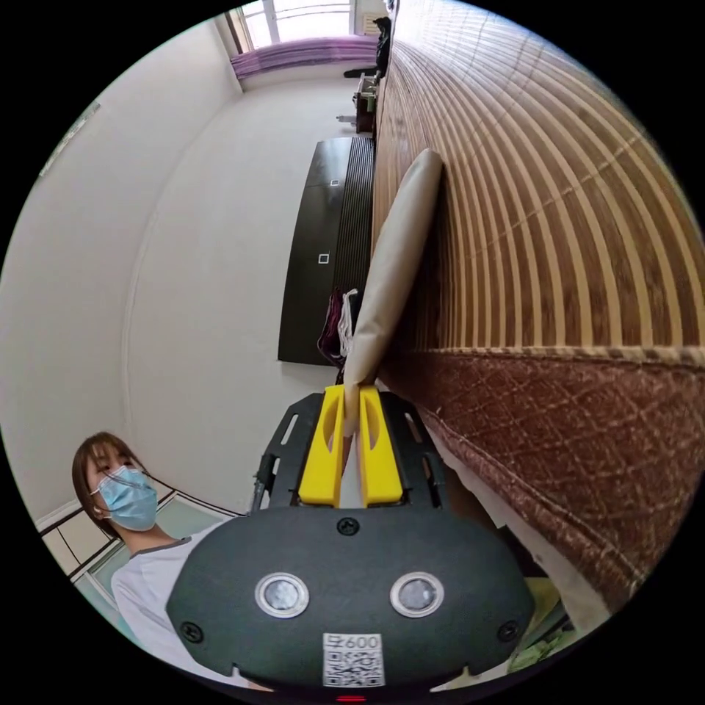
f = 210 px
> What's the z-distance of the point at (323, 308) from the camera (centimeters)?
That's 167.4 centimeters.
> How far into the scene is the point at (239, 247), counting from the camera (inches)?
The point at (239, 247) sits about 66.7 inches away.
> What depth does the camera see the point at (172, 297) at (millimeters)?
Approximately 1741 millimeters.
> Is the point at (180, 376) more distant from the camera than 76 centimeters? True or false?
True
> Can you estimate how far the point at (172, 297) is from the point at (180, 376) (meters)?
About 0.895 meters apart.
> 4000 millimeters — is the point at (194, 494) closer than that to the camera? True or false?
True
